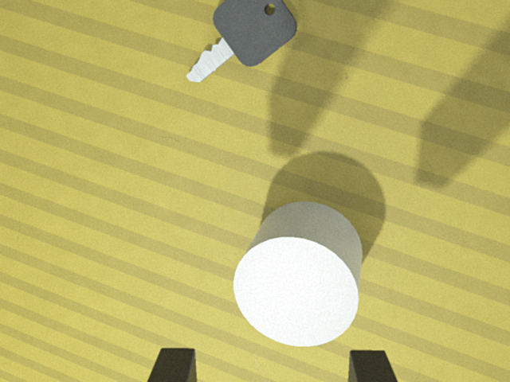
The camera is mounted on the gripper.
Hand cam up/down from the tool axis for the key: up
the cylinder depth along approach from the fingertips: 4 cm
the key forward distance from tips along the approach axis: 7 cm
the key lateral offset from jaws: left 1 cm
in-plane offset from the gripper's centerline to pixel (x=419, y=116): right 5 cm, up 6 cm
